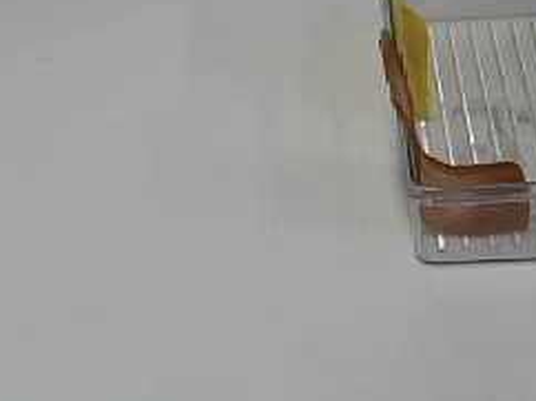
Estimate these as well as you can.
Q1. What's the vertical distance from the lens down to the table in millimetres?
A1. 355 millimetres

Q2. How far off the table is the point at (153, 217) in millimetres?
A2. 0 millimetres

